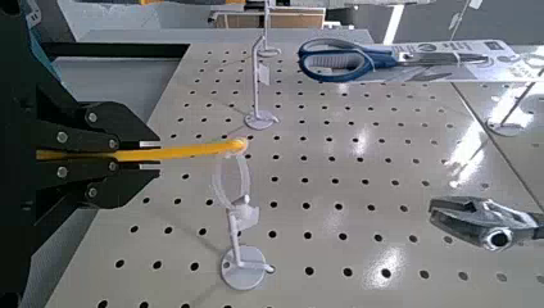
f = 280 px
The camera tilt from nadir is 44°.
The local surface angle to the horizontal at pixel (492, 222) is 28°.
